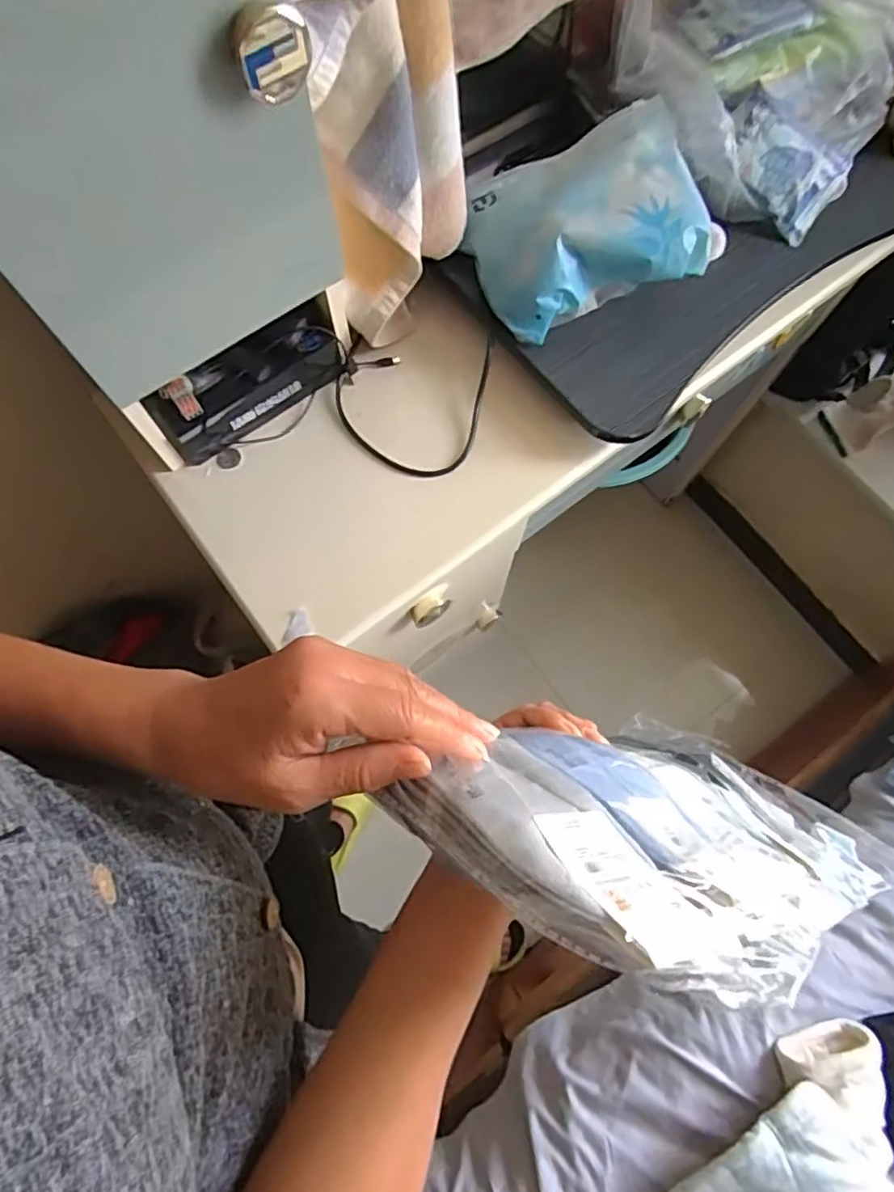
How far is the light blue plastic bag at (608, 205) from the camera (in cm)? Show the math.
Opposite edges: (478, 279), (694, 180)
Physical size ≈ 24.2 cm
Size in pixels = √((694 − 478)² + (279 − 180)²) = 238 px
Focal length ≈ 630 px
Distance = focal length × physical size ÷ size in pixels = 630 × 24.2 ÷ 238 = 64.1 cm
